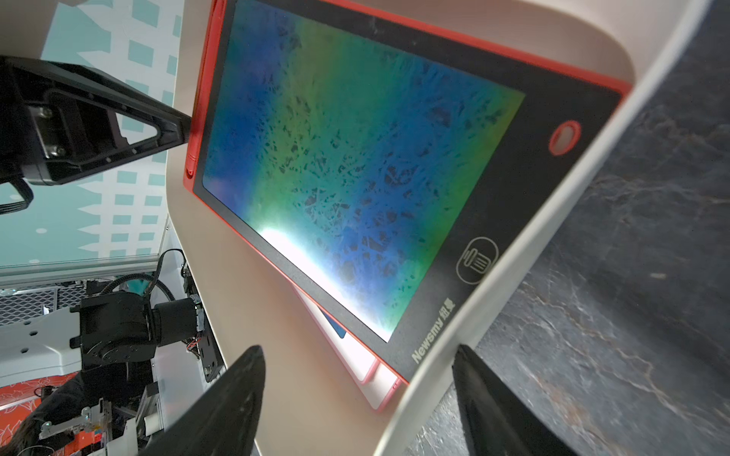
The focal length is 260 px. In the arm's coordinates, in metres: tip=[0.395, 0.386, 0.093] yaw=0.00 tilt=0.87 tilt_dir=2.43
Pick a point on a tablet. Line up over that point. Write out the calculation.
Tablet: pixel (386, 140)
Going straight down, the gripper lands at: (401, 344)
Gap right in the picture ≈ -0.002 m
Gap up in the picture ≈ 0.086 m
Picture right, in the arm's axes = (cos(yaw), sin(yaw)) = (cos(0.00), sin(0.00)) = (1.000, 0.000)
Picture up, in the arm's axes = (-sin(yaw), cos(yaw)) = (0.000, 1.000)
Move = gap right · picture right + gap up · picture up = -0.002 · (1.000, 0.000) + 0.086 · (0.000, 1.000) = (-0.002, 0.086) m
Goal = tip + move = (0.395, 0.386) + (-0.002, 0.086) = (0.393, 0.472) m
Length of the move = √((-0.002)² + 0.086²) = 0.086 m
Already lined up (within 0.02 m)? 0.086 ≥ 0.02, so no
